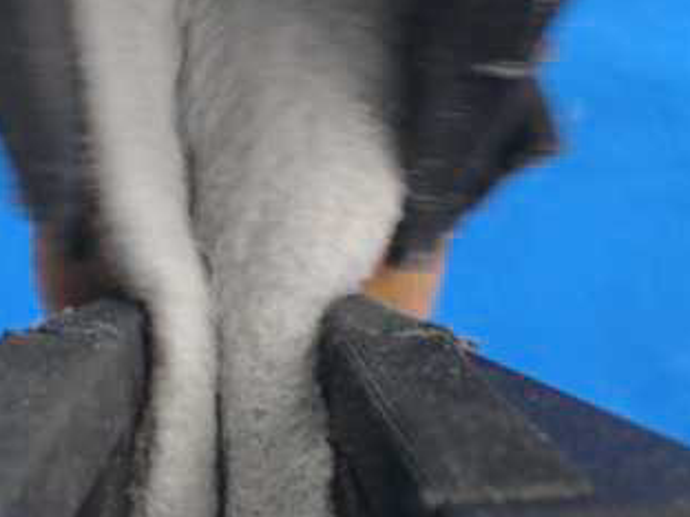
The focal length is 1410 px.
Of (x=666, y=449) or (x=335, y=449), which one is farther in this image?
(x=335, y=449)

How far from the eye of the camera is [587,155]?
0.324 meters

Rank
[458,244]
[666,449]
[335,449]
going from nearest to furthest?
[666,449]
[335,449]
[458,244]

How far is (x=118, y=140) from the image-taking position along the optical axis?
0.133m

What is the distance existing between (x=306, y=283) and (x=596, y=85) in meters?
0.211

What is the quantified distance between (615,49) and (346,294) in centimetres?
21.2

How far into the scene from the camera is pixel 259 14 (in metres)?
0.138

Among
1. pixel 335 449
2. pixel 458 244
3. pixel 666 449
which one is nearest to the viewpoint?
pixel 666 449

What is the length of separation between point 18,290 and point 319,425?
19.6 centimetres

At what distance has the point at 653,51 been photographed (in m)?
0.332

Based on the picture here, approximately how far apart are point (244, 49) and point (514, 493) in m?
0.066

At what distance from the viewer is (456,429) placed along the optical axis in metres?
0.095

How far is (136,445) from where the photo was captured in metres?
0.133

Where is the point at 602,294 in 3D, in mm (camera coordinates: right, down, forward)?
(56, 8, 315)

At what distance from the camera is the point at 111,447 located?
0.116 metres

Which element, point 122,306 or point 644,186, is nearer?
point 122,306

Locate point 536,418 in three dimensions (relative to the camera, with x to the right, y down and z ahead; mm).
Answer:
(13, 11, 101)

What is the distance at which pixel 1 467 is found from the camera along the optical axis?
3.38 inches

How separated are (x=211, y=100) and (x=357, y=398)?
41mm

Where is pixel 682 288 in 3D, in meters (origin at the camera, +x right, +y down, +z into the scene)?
(0.074, 0.007, 0.316)

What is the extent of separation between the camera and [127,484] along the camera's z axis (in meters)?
0.133

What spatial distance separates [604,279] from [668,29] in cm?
6.3
